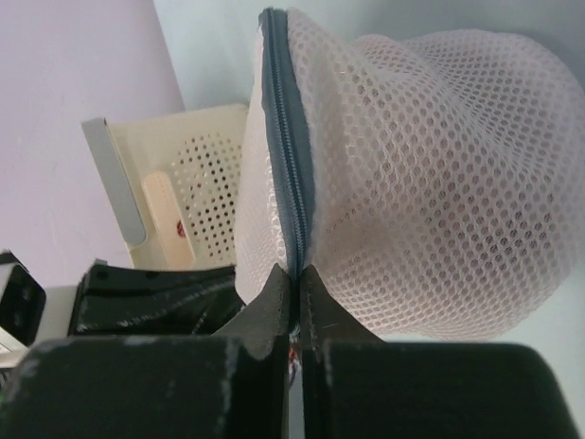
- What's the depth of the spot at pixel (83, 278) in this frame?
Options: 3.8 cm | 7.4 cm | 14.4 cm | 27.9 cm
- 27.9 cm
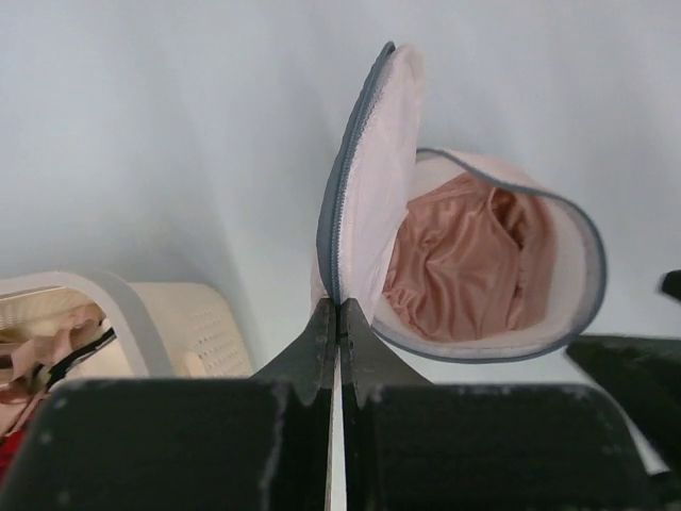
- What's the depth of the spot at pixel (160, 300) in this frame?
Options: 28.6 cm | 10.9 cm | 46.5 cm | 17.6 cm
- 28.6 cm
